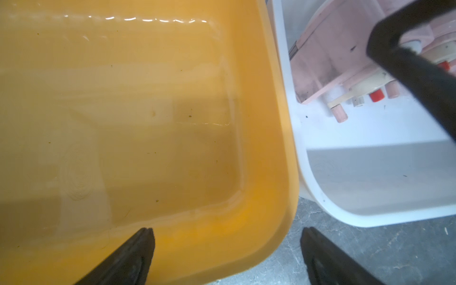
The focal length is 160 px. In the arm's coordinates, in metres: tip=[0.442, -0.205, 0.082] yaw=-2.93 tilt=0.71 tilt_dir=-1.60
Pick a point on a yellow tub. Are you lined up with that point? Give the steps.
Yellow tub: at (146, 135)
Going straight down, the gripper lands at: (213, 212)
Gap right in the image ≈ -0.069 m
Gap up in the image ≈ 0.072 m
Image right, in the arm's axes = (cos(yaw), sin(yaw)) = (cos(-2.93), sin(-2.93)) = (-0.978, -0.210)
Image up, in the arm's axes = (-sin(yaw), cos(yaw)) = (0.210, -0.978)
Move = gap right × image right + gap up × image up = -0.069 × (-0.978, -0.210) + 0.072 × (0.210, -0.978) = (0.083, -0.056) m
Target = tip + move = (0.442, -0.205) + (0.083, -0.056) = (0.525, -0.261) m
Distance to move = √(0.083² + (-0.056)²) = 0.100 m
Lined up (within 0.02 m)? 0.100 ≥ 0.02, so no
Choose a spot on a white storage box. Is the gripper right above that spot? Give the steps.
White storage box: at (377, 163)
Going straight down, the gripper lands at: (213, 212)
Gap right in the image ≈ 0.216 m
Gap up in the image ≈ 0.048 m
Image right, in the arm's axes = (cos(yaw), sin(yaw)) = (cos(-2.93), sin(-2.93)) = (-0.978, -0.210)
Image up, in the arm's axes = (-sin(yaw), cos(yaw)) = (0.210, -0.978)
Move = gap right × image right + gap up × image up = 0.216 × (-0.978, -0.210) + 0.048 × (0.210, -0.978) = (-0.201, -0.092) m
Target = tip + move = (0.442, -0.205) + (-0.201, -0.092) = (0.241, -0.297) m
Distance to move = √((-0.201)² + (-0.092)²) = 0.221 m
Lined up (within 0.02 m)? 0.221 ≥ 0.02, so no
